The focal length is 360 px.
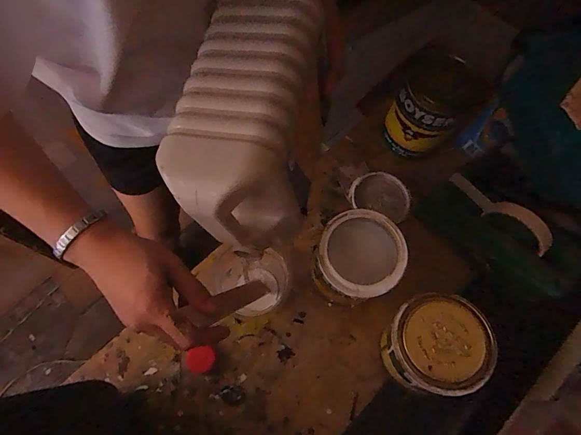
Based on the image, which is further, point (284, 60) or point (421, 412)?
point (421, 412)

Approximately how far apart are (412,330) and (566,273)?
23.4 cm

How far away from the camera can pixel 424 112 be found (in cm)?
49.1

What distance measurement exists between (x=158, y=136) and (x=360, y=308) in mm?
385

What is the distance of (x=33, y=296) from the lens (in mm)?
1112

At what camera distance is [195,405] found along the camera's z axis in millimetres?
476

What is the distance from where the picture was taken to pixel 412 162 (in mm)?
603

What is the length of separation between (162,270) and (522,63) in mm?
509

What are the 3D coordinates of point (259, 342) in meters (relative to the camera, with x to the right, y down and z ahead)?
(-0.044, 0.177, 0.505)

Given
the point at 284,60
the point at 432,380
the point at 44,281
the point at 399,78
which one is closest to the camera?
the point at 284,60

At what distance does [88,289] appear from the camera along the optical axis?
118.1 centimetres

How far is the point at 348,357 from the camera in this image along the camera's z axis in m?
0.503

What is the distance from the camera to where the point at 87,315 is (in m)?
1.159

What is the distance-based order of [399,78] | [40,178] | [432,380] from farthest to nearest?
[399,78] > [432,380] > [40,178]

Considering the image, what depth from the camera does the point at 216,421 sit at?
1.546 feet

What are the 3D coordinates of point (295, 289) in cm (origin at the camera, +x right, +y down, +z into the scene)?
(0.7, 10.6, 52.7)

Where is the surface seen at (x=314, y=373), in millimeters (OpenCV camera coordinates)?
(33, 216, 496)

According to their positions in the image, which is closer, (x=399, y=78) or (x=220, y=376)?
(x=220, y=376)

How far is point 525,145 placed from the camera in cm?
48.2

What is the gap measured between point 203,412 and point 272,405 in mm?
92

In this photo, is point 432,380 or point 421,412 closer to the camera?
point 432,380

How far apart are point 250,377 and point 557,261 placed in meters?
0.431

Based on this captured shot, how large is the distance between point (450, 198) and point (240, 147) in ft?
1.147
